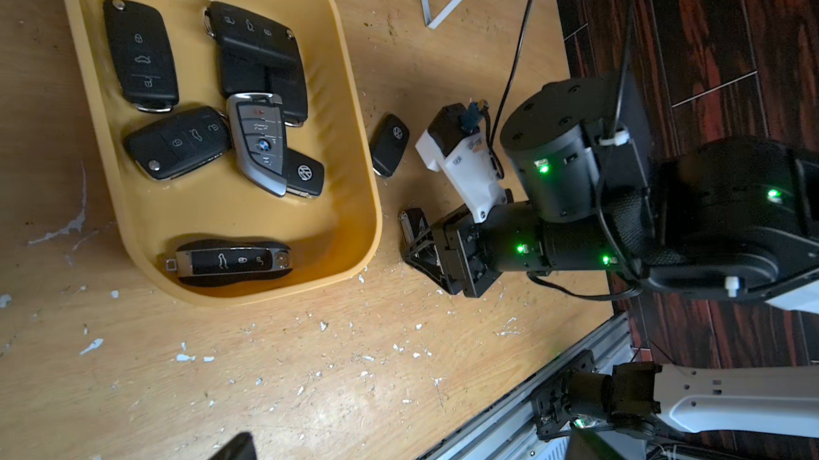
Prompt: how far in front of the tool tip is the glossy black car key @ (210, 261), along the approach
Response: around 0.144 m

Prompt: For the tool to point directly at the chrome-trimmed car key @ (254, 110), does it move up or down in the camera picture?
Response: up

Prompt: What is the lateral distance, with direction, from the gripper tips to the chrome-trimmed car key @ (254, 110)?
Response: left by 0.120 m

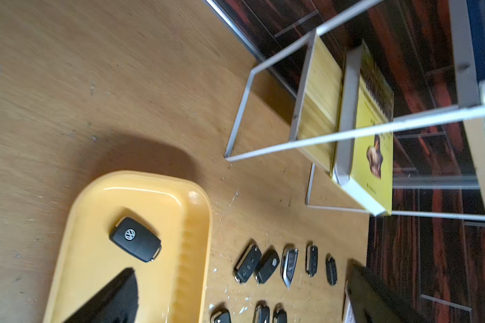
Prompt: how far in front of the tool tip is the small black key @ (131, 235), along the approach
Response: around 0.150 m

Prompt: What is the lateral distance, with direction, from the gripper tips to the small black key @ (131, 235)?
Response: left by 0.144 m

